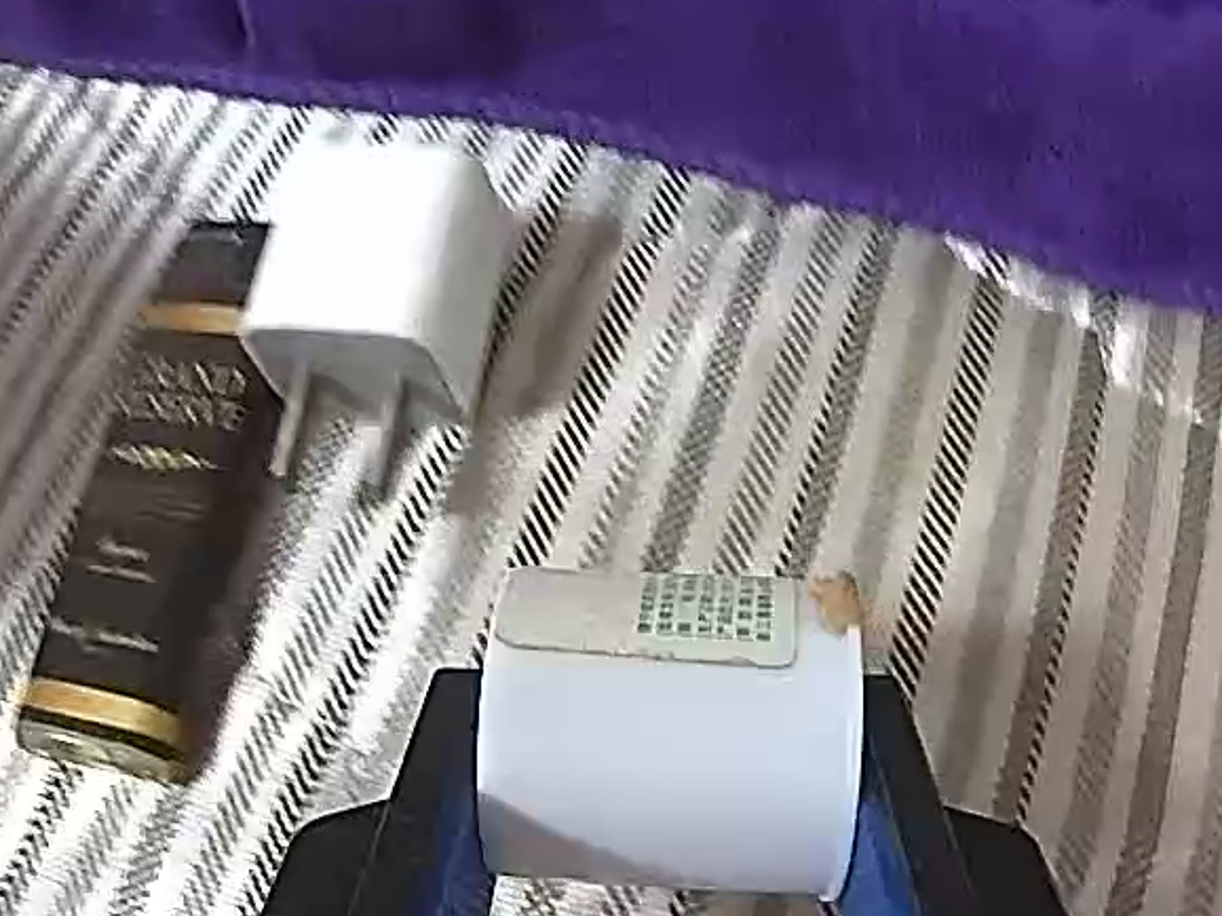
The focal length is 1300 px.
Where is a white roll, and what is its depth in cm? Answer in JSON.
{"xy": [667, 762], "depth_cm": 10.1}
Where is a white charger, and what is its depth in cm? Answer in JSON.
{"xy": [378, 277], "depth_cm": 15.3}
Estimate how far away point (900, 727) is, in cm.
10.2
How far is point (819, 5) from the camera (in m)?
0.156
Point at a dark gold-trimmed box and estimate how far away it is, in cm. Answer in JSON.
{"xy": [157, 509], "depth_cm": 15.5}
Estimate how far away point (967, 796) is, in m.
0.139
